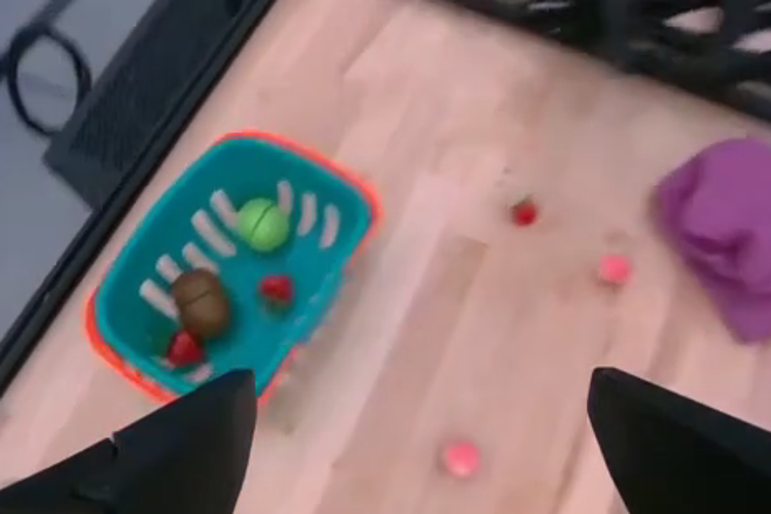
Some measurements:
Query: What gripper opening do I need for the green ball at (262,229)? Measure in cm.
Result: 5.1 cm
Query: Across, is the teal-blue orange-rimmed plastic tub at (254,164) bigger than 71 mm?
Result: yes
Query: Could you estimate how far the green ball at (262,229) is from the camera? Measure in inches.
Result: 19.6 in
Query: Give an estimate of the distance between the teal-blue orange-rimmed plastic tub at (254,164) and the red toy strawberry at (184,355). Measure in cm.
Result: 18.2 cm
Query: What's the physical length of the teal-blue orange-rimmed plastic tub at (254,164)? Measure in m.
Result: 0.239 m
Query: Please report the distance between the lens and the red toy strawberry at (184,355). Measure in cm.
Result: 47.3 cm
